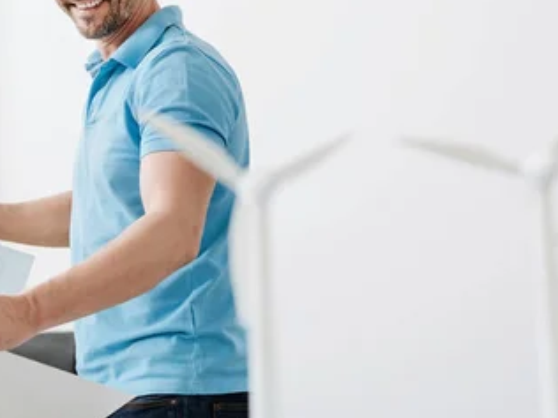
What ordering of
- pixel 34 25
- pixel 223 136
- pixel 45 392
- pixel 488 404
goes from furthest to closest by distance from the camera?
pixel 34 25 > pixel 488 404 > pixel 223 136 > pixel 45 392

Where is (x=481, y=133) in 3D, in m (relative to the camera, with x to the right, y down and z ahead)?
(0.63, -0.24, 4.06)

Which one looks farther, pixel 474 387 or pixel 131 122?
pixel 474 387

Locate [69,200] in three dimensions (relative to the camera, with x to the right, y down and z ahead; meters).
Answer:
(-0.34, -0.01, 2.07)

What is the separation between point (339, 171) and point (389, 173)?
17 cm

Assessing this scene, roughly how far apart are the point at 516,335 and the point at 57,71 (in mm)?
1960

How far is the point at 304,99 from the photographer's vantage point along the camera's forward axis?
4.32 metres

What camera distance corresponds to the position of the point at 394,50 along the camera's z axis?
4215mm

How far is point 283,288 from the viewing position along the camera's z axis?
422cm

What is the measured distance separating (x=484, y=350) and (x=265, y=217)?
3391 mm

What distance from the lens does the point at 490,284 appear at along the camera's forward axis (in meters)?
3.99

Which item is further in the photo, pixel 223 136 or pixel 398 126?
pixel 398 126

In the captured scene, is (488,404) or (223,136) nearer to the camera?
(223,136)

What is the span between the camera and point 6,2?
490 cm

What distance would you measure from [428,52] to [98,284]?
2927 mm

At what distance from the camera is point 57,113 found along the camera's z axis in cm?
474

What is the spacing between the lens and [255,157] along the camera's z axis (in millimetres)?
4391

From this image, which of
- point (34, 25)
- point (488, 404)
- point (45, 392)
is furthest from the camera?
point (34, 25)

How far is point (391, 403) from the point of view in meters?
4.08

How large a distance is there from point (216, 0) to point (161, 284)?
3.03 m

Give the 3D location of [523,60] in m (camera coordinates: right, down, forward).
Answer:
(0.76, -0.46, 4.06)

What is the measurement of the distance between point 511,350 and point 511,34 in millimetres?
986

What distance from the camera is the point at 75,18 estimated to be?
1.76m
